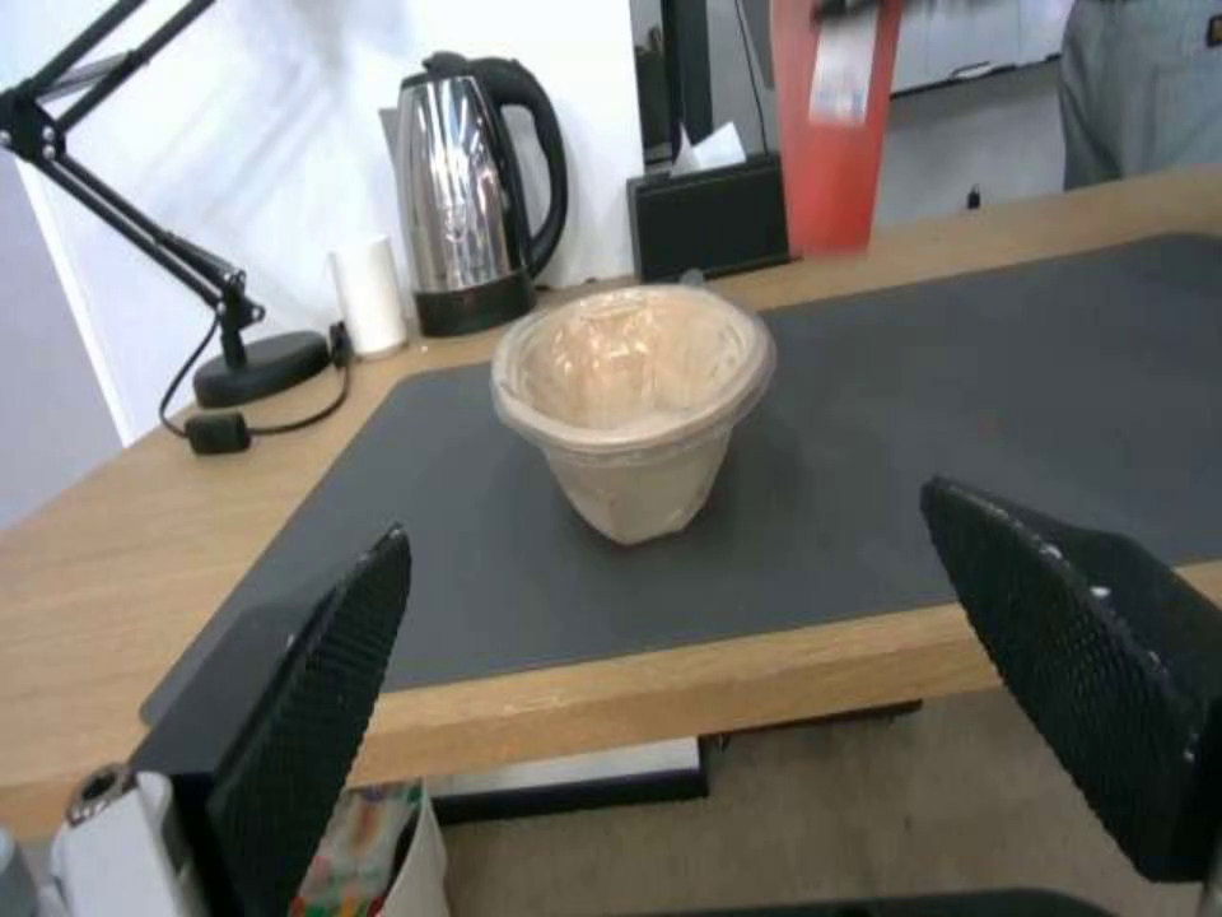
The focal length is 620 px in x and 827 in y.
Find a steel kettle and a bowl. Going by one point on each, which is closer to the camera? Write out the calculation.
Steel kettle: at (477, 256), depth ≈ 71.3 cm
Bowl: at (630, 383), depth ≈ 40.4 cm
Compare the depths: 40.4 < 71.3
Answer: bowl
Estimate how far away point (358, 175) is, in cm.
82.4
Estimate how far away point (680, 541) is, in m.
0.305
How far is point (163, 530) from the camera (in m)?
0.428
